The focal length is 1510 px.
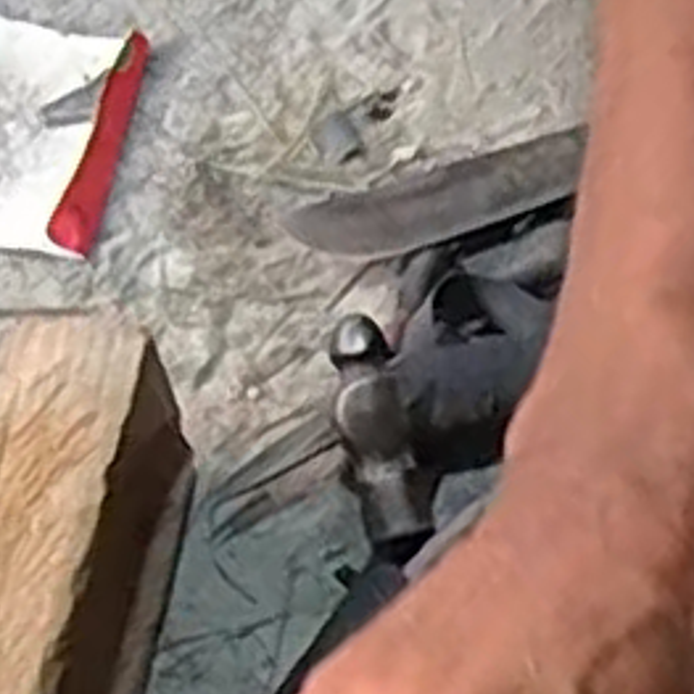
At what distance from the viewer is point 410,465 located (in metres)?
0.52

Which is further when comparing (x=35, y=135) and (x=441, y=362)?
(x=35, y=135)

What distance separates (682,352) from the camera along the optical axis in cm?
29.8

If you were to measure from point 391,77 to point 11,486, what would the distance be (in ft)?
1.00

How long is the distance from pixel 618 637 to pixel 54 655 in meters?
0.21

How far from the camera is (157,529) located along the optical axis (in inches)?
20.55

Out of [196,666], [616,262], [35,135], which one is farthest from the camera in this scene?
[35,135]

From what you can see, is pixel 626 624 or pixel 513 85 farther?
pixel 513 85

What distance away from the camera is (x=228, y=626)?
1.717ft

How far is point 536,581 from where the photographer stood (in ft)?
0.90

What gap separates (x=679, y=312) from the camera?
302 mm

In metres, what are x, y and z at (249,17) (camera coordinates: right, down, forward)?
(-0.046, -0.154, 0.711)

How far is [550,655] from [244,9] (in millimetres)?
509

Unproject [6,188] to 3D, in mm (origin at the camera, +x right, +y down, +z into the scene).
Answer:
(-147, -69, 644)

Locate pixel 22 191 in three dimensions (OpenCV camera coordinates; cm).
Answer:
(-14.0, -6.7, 64.4)

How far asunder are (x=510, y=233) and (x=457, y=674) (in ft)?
1.21

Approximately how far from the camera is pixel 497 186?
2.012ft

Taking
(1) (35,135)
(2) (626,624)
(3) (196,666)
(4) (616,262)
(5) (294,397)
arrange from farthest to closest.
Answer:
(1) (35,135) → (5) (294,397) → (3) (196,666) → (4) (616,262) → (2) (626,624)

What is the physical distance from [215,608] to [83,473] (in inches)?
3.68

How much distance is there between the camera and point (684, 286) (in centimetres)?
30.5

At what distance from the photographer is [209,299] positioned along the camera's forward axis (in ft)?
2.00

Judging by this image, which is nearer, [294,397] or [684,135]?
[684,135]

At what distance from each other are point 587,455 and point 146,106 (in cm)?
41.9
